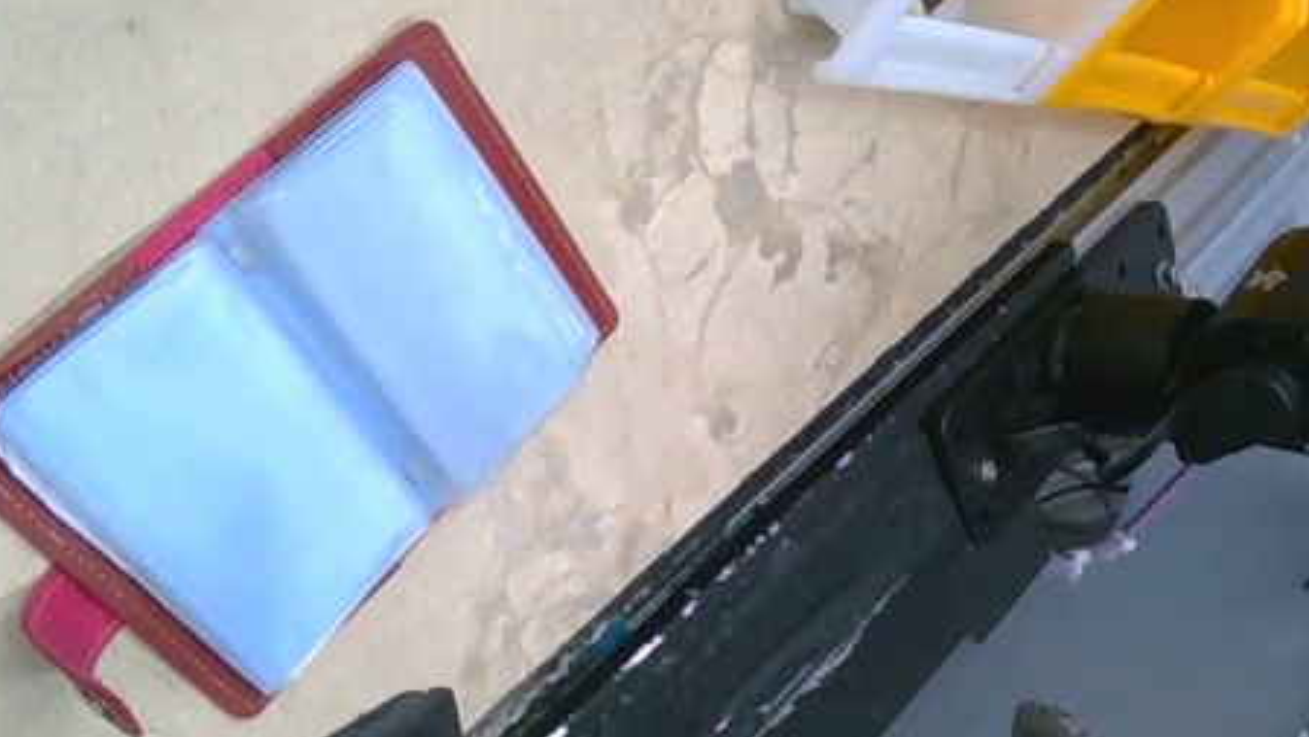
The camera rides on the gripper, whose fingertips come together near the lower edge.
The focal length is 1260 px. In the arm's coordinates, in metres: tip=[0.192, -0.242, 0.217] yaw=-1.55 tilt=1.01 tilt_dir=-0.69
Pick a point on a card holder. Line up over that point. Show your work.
Card holder: pixel (319, 351)
Spot straight below the gripper: (129, 528)
Gap right in the picture ~ 0.047 m
Gap up in the picture ~ 0.039 m
Picture right, in the arm's axes = (cos(yaw), sin(yaw)) = (cos(-1.55), sin(-1.55)) = (0.021, -1.000)
Picture up, in the arm's axes = (-sin(yaw), cos(yaw)) = (1.000, 0.021)
Move = gap right * picture right + gap up * picture up = 0.047 * (0.021, -1.000) + 0.039 * (1.000, 0.021) = (0.040, -0.046) m
Goal = tip + move = (0.192, -0.242) + (0.040, -0.046) = (0.232, -0.288) m
Length of the move = sqrt(0.040**2 + (-0.046)**2) = 0.061 m
Lined up before the move (within 0.02 m)? 0.061 >= 0.02, so no
